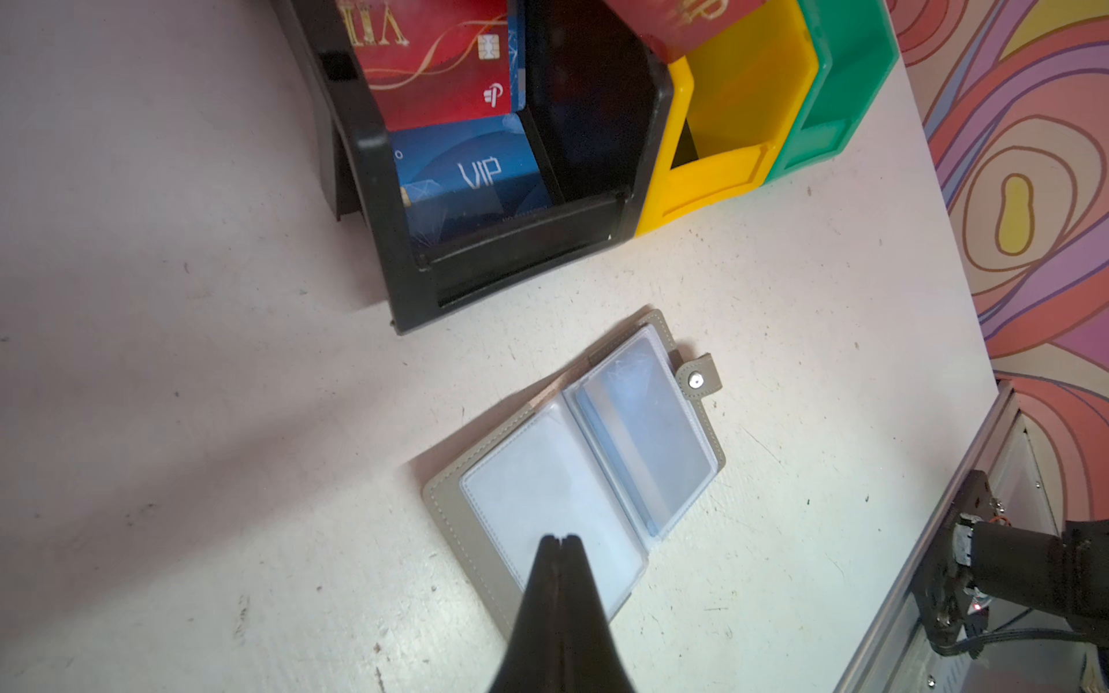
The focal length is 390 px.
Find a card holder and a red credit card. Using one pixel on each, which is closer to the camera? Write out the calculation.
Card holder: pixel (602, 460), depth ≈ 19.6 cm
Red credit card: pixel (429, 47), depth ≈ 15.9 cm
Compare the depths: 15.9 < 19.6
Closer: red credit card
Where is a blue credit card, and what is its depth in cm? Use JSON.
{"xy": [468, 169], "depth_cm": 18.1}
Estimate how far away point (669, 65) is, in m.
0.149
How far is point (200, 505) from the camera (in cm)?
12.8
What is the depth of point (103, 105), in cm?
12.8
